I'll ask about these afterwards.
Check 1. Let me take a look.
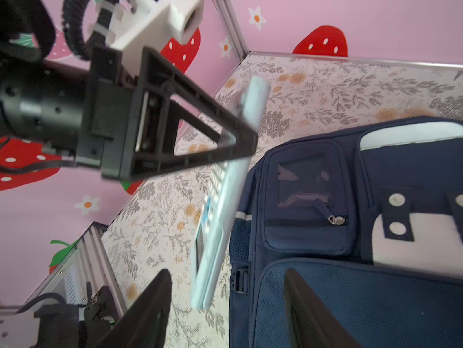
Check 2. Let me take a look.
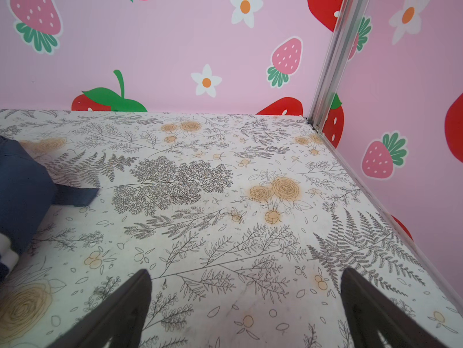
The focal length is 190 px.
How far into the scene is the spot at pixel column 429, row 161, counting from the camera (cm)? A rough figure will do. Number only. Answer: 24
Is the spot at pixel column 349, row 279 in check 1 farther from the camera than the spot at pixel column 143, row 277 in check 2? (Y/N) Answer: Y
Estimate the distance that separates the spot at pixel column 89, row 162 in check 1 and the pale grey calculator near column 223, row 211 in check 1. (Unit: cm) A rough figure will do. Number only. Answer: 8
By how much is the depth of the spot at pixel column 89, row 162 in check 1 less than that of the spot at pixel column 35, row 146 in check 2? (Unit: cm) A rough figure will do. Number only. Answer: 22
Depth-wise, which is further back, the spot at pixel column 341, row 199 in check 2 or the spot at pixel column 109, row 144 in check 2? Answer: spot at pixel column 109, row 144 in check 2
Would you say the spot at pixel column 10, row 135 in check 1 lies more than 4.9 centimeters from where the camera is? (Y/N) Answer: Y
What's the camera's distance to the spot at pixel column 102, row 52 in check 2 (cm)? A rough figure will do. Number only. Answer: 38
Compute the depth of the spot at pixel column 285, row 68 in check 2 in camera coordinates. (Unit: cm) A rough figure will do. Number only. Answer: 42
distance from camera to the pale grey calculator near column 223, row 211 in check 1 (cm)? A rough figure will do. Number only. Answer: 14
